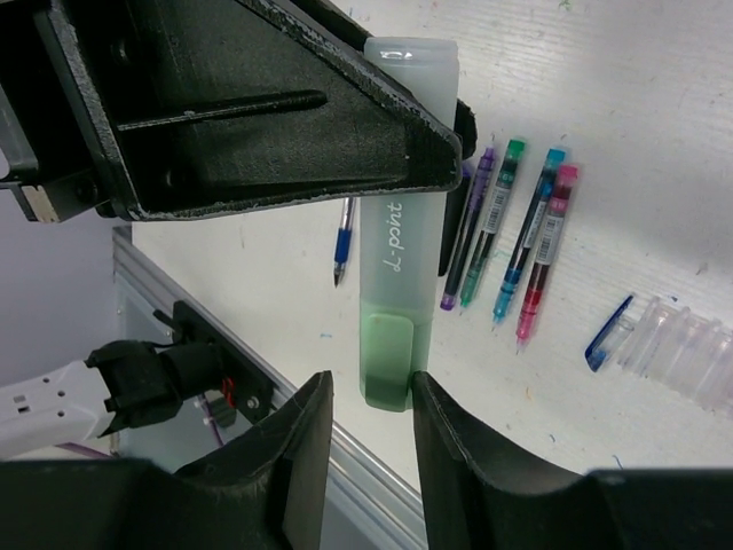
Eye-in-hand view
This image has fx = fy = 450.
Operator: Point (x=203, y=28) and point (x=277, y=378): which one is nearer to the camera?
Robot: point (x=203, y=28)
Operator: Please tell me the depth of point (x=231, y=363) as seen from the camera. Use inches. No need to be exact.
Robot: 21 inches
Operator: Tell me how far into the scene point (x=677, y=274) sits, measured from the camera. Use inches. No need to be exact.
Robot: 9 inches
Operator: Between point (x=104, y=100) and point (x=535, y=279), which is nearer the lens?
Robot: point (x=104, y=100)
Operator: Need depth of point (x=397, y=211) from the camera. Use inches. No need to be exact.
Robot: 5 inches
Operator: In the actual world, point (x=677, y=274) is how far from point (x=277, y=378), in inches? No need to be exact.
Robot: 15 inches
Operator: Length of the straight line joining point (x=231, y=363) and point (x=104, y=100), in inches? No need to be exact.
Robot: 18 inches
